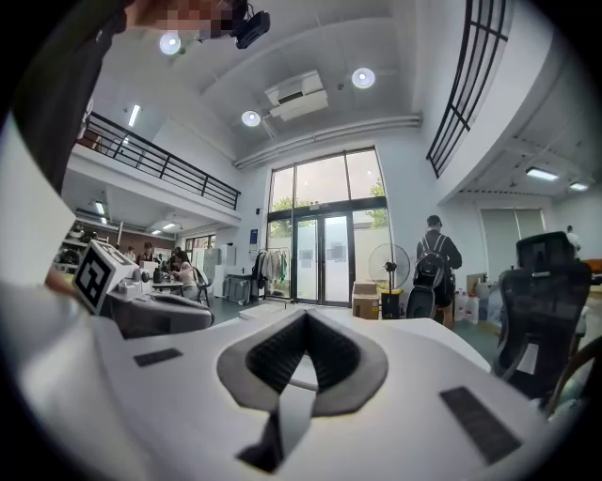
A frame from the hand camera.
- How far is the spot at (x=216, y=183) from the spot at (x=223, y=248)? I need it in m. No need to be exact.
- 2.2 m.
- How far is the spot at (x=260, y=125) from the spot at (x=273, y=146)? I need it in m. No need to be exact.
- 1.1 m.
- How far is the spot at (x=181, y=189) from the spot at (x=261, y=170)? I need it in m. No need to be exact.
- 2.8 m.
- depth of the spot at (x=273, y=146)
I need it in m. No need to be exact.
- 4.1 m.
